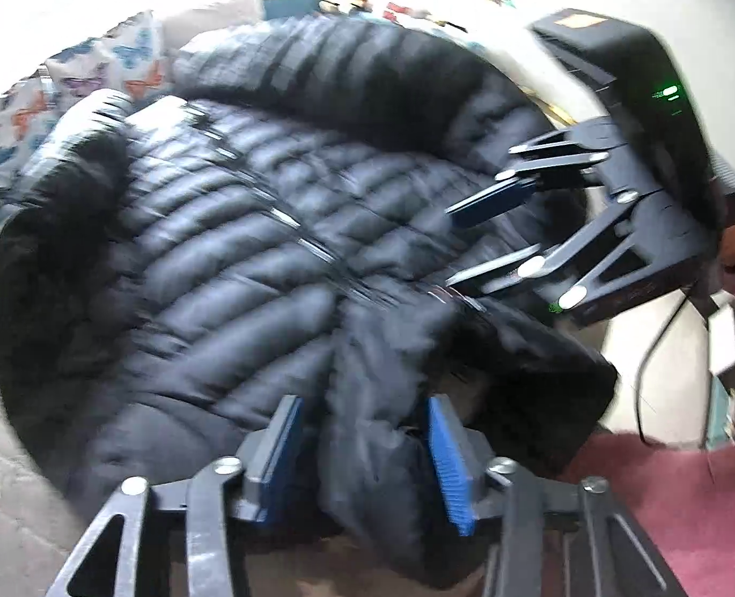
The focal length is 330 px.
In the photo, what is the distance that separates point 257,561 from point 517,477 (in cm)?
18.7

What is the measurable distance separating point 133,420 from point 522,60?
244.1 centimetres

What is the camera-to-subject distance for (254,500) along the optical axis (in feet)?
0.211

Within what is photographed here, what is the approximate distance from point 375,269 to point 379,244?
0.023m

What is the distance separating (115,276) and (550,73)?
7.651 ft

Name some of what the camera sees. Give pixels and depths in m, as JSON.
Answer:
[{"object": "black puffer jacket", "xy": [235, 242], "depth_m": 0.239}]

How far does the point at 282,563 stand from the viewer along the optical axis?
15.5 centimetres

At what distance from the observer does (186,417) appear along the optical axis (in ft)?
0.537

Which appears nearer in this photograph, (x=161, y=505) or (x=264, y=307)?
(x=161, y=505)

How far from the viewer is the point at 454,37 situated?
1.520 m

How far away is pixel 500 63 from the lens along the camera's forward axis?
1672 millimetres

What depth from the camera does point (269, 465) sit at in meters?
0.074

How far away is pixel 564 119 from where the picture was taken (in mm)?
1509

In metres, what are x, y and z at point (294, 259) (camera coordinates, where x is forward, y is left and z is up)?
(0.231, 0.052, 0.028)

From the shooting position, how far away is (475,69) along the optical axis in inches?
9.81

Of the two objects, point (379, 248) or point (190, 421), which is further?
point (379, 248)

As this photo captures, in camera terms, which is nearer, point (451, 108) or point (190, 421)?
point (190, 421)

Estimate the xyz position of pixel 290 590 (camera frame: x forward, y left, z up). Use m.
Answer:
(0.145, 0.050, -0.187)
